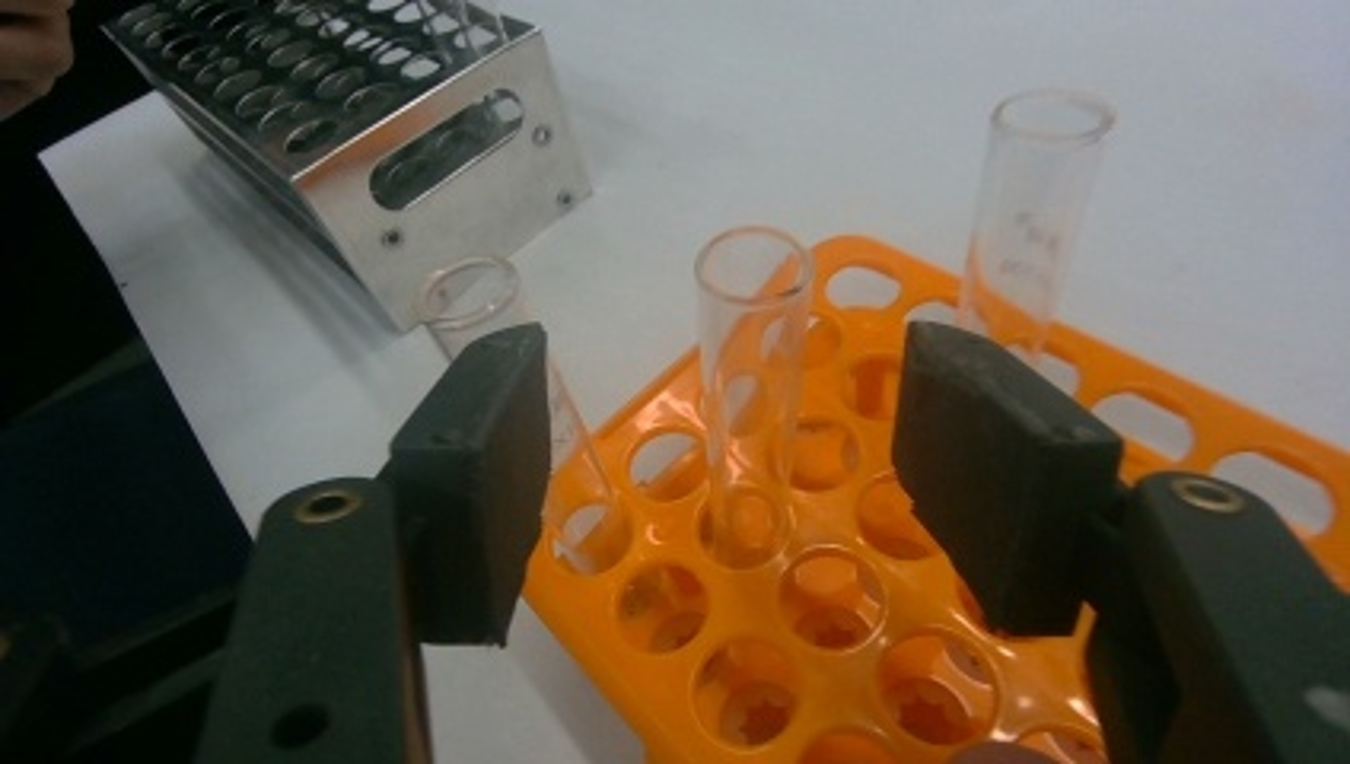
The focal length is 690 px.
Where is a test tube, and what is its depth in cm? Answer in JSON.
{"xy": [753, 268], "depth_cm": 9.2}
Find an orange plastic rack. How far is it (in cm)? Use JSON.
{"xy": [813, 660], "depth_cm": 12.0}
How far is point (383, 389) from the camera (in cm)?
25.1
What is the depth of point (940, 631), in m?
0.120
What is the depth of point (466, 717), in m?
0.174
